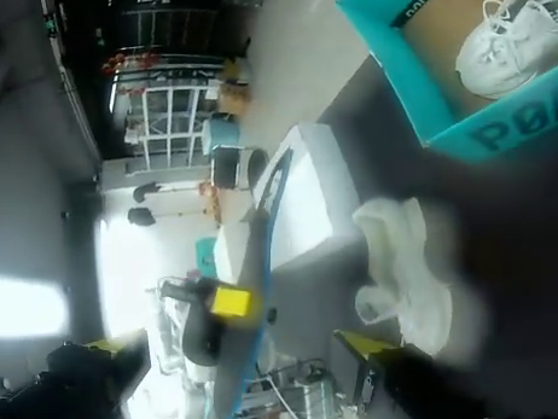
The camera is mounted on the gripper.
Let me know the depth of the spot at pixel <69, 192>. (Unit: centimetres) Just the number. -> 379.5
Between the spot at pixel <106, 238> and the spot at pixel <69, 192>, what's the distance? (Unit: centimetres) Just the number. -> 131.9
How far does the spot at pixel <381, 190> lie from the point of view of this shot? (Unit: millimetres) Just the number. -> 493
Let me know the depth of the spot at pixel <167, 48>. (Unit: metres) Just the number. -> 2.768
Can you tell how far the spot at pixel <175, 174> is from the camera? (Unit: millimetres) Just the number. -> 4769
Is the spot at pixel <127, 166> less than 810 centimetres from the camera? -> yes
